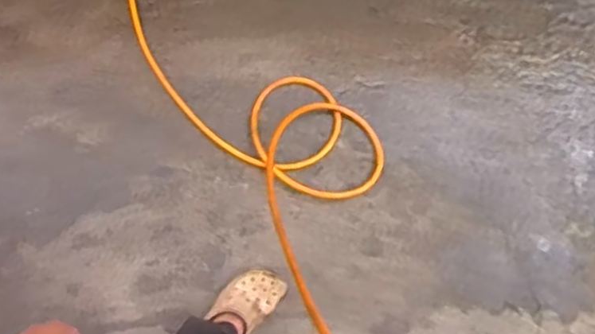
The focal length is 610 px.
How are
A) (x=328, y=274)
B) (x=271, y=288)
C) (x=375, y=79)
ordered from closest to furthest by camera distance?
(x=271, y=288) < (x=328, y=274) < (x=375, y=79)

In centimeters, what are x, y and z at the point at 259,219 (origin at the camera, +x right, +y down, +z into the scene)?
(-9.7, 12.9, 152.8)

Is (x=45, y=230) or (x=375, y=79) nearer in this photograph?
(x=45, y=230)

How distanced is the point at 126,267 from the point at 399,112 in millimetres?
807

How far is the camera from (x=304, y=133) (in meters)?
1.588

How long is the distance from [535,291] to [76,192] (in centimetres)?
114.3

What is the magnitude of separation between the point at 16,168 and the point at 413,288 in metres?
1.021

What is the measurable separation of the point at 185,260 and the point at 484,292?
2.357ft

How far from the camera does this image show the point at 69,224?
144.8 cm

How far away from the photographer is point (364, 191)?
1579mm

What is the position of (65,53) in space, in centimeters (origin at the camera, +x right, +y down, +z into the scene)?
(-62.5, -30.5, 156.8)

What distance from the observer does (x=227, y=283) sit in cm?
143.7

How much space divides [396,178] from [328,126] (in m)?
0.210

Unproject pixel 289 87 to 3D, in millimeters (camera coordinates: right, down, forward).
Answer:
(-23, -213, 1634)

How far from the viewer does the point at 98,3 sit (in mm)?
1615

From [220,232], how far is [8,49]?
77.0cm

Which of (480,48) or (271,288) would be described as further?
(480,48)

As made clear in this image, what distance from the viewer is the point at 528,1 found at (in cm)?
187.6

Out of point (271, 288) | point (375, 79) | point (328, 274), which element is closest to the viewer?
point (271, 288)

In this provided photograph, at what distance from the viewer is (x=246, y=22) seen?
166.0 cm

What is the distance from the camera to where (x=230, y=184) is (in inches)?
60.09

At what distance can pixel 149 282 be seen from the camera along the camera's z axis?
142.7 cm

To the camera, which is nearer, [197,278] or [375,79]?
[197,278]
